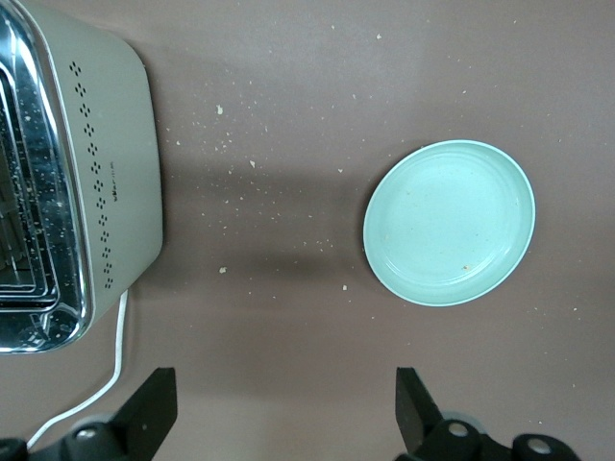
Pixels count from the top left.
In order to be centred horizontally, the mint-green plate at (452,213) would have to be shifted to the left.
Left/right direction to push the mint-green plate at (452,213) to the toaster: left.
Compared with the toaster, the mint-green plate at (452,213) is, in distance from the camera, farther.
